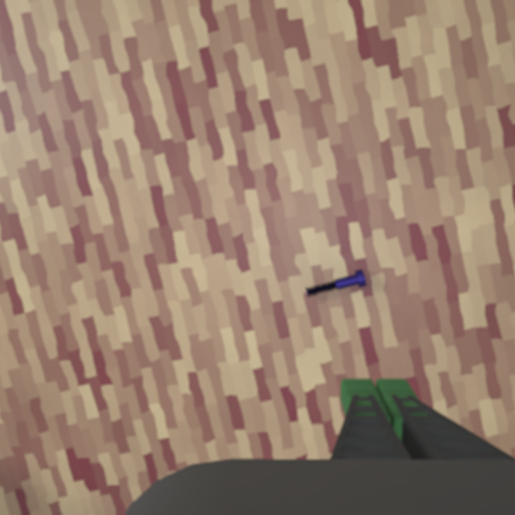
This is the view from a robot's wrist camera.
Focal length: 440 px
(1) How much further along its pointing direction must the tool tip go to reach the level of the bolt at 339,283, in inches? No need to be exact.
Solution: Looks like 6 inches.
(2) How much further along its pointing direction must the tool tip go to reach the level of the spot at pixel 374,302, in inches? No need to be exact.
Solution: Looks like 6 inches.
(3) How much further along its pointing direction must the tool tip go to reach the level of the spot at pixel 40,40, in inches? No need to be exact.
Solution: Looks like 7 inches.
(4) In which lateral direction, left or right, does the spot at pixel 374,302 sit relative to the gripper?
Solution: Looks like right.
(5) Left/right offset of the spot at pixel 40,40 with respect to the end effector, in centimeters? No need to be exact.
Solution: From here, 20 centimeters left.
